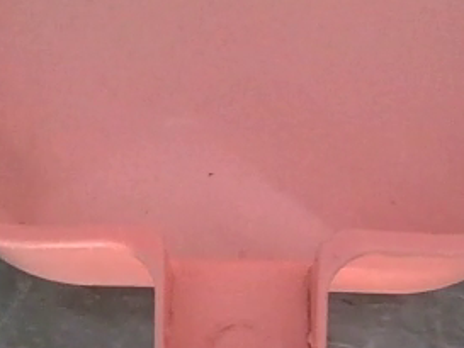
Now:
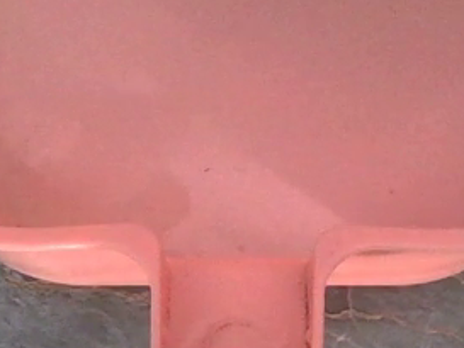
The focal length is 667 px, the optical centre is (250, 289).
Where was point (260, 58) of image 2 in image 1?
out of view
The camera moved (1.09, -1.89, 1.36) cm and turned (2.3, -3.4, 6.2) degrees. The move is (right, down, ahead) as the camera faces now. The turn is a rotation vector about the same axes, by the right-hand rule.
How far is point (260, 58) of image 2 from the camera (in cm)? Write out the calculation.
Same point in image 1: out of view, so can't triangulate
Depth ≈ 14.3 cm
